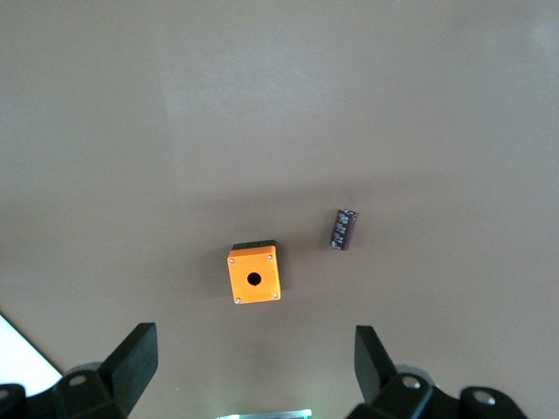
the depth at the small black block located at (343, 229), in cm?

53.4cm

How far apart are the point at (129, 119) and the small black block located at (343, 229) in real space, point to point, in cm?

37.3cm

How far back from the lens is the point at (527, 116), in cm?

51.5cm

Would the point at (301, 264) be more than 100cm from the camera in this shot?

no

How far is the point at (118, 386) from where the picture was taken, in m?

0.117m

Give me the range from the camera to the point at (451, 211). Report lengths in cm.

55.1cm

